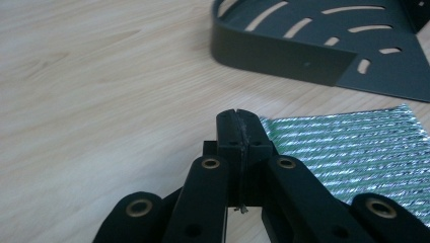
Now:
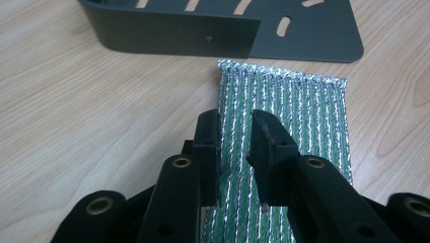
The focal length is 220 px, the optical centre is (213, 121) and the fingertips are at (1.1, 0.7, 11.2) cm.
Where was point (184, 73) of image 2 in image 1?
[279, 90]
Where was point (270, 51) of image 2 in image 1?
[353, 83]
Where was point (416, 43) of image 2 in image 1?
out of view
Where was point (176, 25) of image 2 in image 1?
[284, 49]
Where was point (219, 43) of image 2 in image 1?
[314, 69]
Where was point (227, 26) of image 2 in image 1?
[325, 56]
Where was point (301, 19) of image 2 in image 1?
[380, 63]
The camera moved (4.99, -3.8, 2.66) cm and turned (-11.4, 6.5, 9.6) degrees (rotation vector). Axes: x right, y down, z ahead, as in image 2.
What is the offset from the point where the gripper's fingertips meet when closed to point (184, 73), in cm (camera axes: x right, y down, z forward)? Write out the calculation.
Match in image 1: (279, 90)
Lens distortion: small
Corrected for the turn = (279, 90) rotated by (11.4, -6.5, -9.6) degrees = (245, 36)
Disparity in x = 245 − 184 = 61 px
Pixels from centre = 245 − 213 = 32 px
Depth = (focal length × move right − pixels from centre × move ahead) / disparity = (220 × 4.99 − 32 × 2.66) / 61 = (1097.8 − 85.12) / 61 = 1012.68 / 61 = 16.6 cm
Right of the camera = (x − centre x) × depth / focal length = (184 − 213) × 16.6 / 220 = -2.2 cm
Down from the camera = (y − centre y) × depth / focal length = (73 − 121) × 16.6 / 220 = -3.6 cm
Offset = (right, down, depth) − fingertips = (-2.2, -3.6, 16.6) − (1.1, 0.7, 11.2) = (-3.3, -4.3, 5.4) cm
Between the fingers? no
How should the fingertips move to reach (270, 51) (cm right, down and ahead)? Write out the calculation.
Match in image 1: (353, 83)
Lens distortion: small
Corrected for the turn = (353, 83) rotated by (11.4, -6.5, -9.6) degrees = (316, 18)
Disparity in x = 316 − 270 = 46 px
Pixels from centre = 316 − 213 = 103 px
Depth = (focal length × move right − pixels from centre × move ahead) / disparity = (220 × 4.99 − 103 × 2.66) / 46 = (1097.8 − 273.98) / 46 = 823.82 / 46 = 17.9 cm
Right of the camera = (x − centre x) × depth / focal length = (270 − 213) × 17.9 / 220 = 4.6 cm
Down from the camera = (y − centre y) × depth / focal length = (51 − 121) × 17.9 / 220 = -5.7 cm
Offset = (right, down, depth) − fingertips = (4.6, -5.7, 17.9) − (1.1, 0.7, 11.2) = (3.5, -6.4, 6.7) cm
Between the fingers? no
